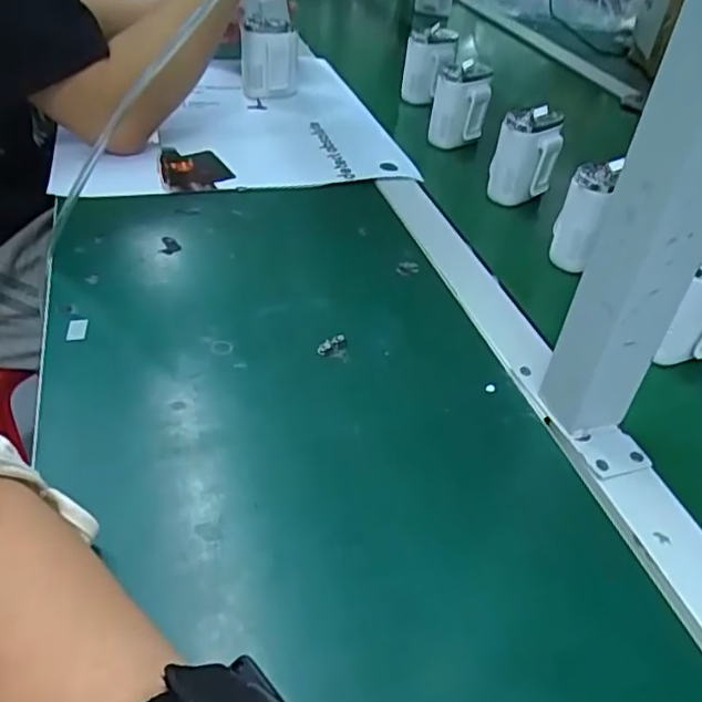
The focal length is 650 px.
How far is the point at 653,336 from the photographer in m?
0.35

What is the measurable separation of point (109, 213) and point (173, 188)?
0.203 feet

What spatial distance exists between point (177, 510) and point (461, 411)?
0.609ft

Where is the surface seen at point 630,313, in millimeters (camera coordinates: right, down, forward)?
(146, -19, 340)

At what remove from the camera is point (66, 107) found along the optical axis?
1.856 ft

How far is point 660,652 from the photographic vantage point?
0.31 m

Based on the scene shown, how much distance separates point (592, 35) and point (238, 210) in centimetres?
98.2

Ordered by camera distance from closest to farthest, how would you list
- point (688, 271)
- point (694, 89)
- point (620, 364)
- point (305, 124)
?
point (694, 89), point (688, 271), point (620, 364), point (305, 124)

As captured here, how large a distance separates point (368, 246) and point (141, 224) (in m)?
0.20

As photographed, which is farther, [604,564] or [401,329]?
[401,329]

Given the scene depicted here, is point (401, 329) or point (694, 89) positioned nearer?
point (694, 89)

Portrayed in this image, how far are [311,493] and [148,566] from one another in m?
0.09

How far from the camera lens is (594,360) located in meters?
0.36

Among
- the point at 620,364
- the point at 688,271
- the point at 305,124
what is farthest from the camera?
the point at 305,124

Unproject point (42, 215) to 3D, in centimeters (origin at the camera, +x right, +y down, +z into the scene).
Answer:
(-34.2, -15.0, 72.1)

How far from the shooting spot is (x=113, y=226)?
567 millimetres

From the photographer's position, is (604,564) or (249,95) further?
(249,95)

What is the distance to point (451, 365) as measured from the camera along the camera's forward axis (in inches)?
17.58

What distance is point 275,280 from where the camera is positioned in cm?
49.9

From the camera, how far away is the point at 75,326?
43.9 centimetres

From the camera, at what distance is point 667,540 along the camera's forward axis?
1.124 ft

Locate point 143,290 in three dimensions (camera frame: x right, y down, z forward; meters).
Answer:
(-0.157, -0.046, 0.492)

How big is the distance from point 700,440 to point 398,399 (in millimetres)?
223
